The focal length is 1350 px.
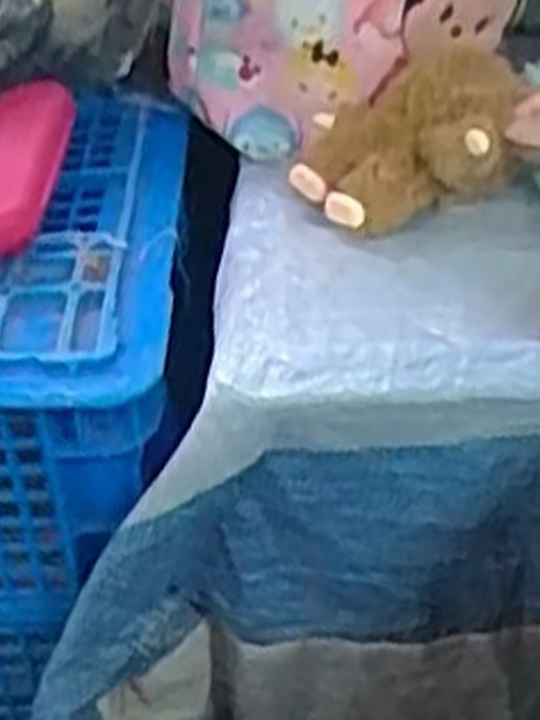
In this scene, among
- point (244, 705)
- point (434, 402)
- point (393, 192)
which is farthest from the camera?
point (244, 705)

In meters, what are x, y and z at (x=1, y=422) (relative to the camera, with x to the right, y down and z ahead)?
(-0.121, 0.028, 0.608)

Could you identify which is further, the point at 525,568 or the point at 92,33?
the point at 92,33

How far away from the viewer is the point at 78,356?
23.76 inches

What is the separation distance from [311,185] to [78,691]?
0.275 m

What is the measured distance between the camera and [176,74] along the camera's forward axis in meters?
0.747

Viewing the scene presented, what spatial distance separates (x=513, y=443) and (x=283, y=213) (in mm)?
175

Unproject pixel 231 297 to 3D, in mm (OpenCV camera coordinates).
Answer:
(-18, -28, 643)

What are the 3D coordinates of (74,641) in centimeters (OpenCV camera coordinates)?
(-9.6, 13.7, 64.6)

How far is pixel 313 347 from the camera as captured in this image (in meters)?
0.603

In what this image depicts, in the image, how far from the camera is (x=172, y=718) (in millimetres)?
719

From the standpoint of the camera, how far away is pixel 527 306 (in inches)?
24.24

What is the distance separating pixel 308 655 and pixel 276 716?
0.056 m

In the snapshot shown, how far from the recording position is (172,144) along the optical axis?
2.499 ft

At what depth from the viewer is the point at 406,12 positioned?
68.7 centimetres

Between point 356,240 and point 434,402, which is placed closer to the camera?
point 434,402

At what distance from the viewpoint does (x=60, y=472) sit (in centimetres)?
62.7

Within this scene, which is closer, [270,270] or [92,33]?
[270,270]

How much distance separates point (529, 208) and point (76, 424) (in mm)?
255

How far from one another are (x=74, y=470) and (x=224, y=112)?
0.711 feet

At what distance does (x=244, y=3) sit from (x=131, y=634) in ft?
1.031

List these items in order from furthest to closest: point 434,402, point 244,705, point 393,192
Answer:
point 244,705 > point 393,192 > point 434,402

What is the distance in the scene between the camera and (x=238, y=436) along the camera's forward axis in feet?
1.961
